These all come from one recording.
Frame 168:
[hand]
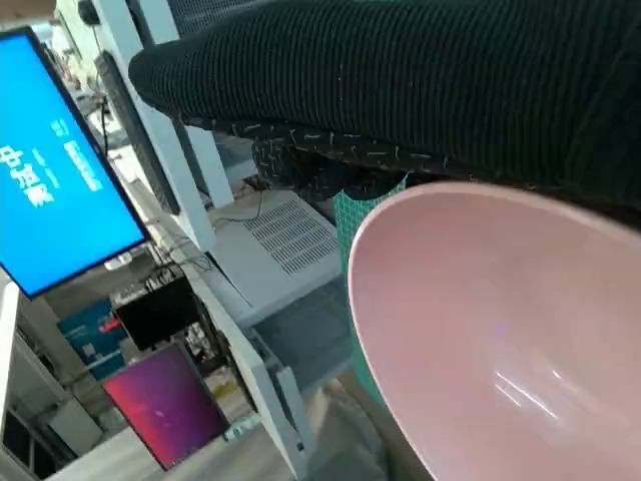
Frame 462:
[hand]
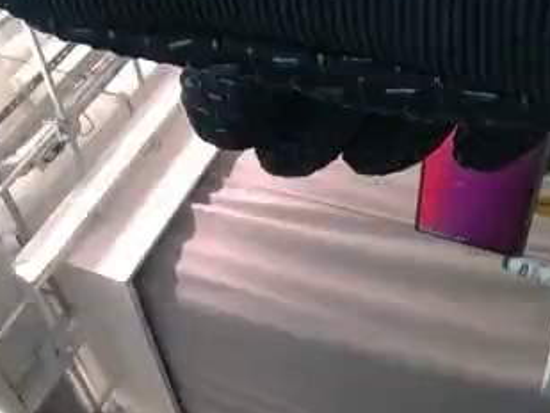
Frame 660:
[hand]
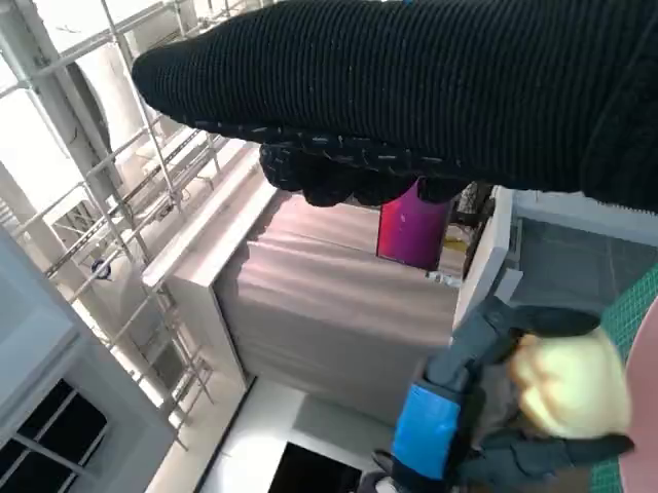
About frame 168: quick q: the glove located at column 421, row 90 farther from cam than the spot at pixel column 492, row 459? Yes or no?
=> No.
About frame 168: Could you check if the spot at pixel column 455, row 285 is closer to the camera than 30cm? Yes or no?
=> Yes.
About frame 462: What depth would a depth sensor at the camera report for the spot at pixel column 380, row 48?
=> 7.2cm.
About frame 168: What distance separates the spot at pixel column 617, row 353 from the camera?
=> 12.9cm.
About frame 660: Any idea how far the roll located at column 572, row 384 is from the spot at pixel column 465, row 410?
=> 6.9cm.
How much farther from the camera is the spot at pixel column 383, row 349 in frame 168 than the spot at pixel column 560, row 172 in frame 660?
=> 7.5cm.
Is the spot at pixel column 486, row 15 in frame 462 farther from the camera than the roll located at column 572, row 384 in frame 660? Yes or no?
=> No.
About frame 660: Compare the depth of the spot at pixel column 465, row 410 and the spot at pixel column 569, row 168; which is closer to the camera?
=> The spot at pixel column 569, row 168.
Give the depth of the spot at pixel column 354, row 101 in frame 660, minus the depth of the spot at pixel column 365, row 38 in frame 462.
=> 2.6cm.
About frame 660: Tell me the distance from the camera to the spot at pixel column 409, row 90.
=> 9.4cm.
